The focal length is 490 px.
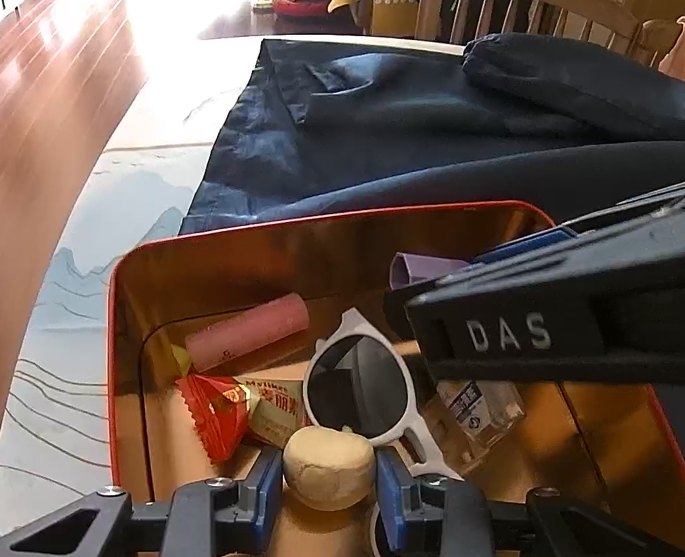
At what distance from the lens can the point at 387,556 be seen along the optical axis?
0.156 meters

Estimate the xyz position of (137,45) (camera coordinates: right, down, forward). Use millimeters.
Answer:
(-978, -1171, 2078)

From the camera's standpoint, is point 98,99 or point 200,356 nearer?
point 200,356

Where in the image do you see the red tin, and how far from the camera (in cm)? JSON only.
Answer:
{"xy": [128, 325], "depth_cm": 17.1}

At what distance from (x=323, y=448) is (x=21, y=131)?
79.40 inches

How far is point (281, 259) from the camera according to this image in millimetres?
197

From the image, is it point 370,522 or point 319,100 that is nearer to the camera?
point 370,522

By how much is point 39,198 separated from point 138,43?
45.71 inches

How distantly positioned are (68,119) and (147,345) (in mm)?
1872

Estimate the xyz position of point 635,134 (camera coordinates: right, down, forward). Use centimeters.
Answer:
(25.0, -13.1, 35.7)

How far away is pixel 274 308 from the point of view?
204 millimetres

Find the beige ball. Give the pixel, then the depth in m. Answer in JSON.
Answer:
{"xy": [328, 471], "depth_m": 0.145}

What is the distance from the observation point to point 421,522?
9.8 cm

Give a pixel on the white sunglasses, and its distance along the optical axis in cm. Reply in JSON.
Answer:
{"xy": [355, 385], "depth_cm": 18.6}

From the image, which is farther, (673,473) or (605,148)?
(605,148)

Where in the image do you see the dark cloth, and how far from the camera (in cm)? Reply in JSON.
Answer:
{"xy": [399, 127], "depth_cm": 33.1}

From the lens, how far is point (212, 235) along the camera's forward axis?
17.7 cm

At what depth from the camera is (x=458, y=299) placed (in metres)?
0.095

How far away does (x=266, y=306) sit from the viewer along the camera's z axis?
0.205m

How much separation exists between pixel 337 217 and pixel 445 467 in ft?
0.333

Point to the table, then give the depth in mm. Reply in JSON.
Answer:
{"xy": [70, 297], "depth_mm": 227}

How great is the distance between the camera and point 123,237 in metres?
0.255
